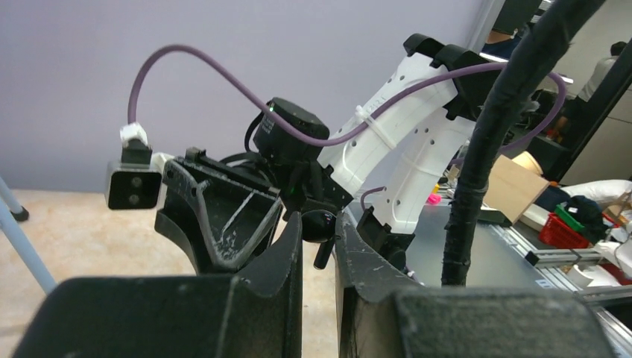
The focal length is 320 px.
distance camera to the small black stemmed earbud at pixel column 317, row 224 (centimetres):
13.9
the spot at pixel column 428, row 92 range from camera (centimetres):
37.3
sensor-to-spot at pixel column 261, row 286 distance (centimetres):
7.1
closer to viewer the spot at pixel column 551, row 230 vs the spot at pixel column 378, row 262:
spot at pixel column 378, row 262
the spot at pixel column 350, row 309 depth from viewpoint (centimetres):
6.9
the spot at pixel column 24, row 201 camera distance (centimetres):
55.5
